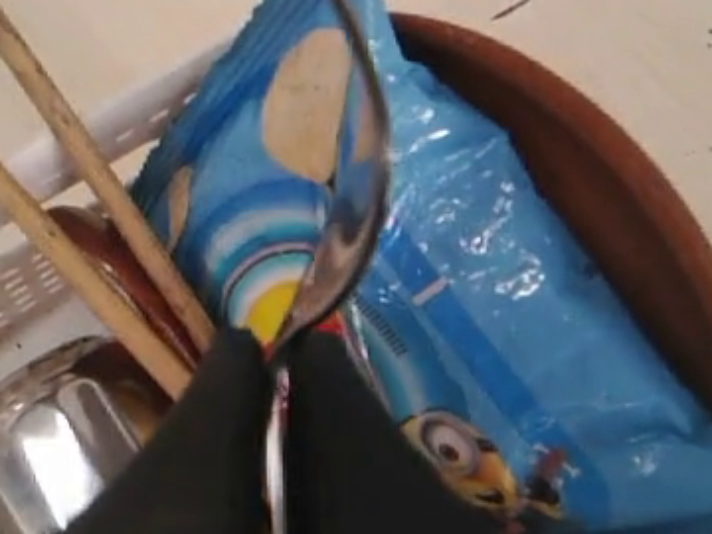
Q: Camera distance of point (602, 430)?
A: 0.179 m
Q: Camera distance of point (252, 246)?
A: 0.208 m
Q: Camera distance of point (30, 523)?
A: 0.208 m
Q: Camera distance of point (544, 20)?
A: 0.341 m
Q: Camera distance of point (703, 392)?
A: 0.185 m
